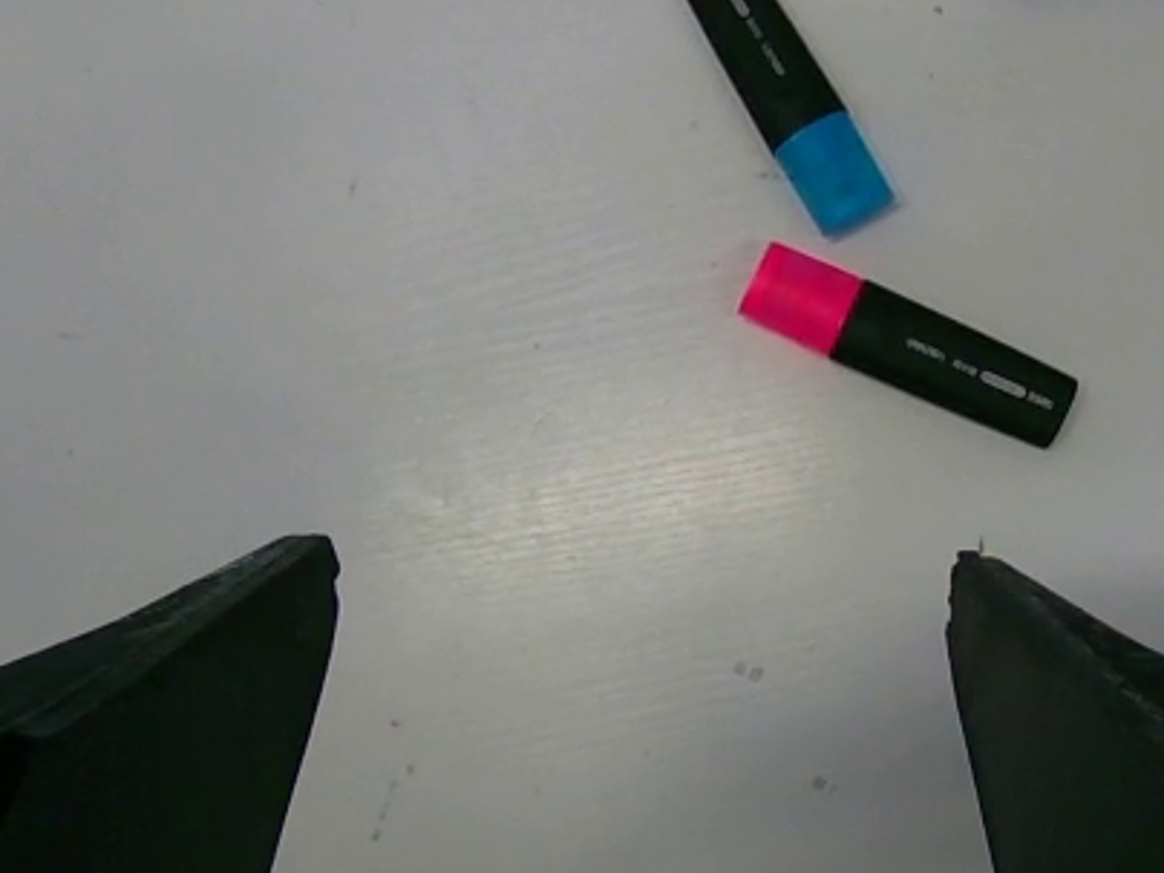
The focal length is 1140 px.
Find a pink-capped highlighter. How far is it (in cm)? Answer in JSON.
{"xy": [811, 303], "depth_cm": 34.9}
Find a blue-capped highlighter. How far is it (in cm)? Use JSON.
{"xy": [779, 82], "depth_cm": 35.9}
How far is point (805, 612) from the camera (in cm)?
35.7
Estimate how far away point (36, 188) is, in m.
0.406
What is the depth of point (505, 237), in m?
0.381
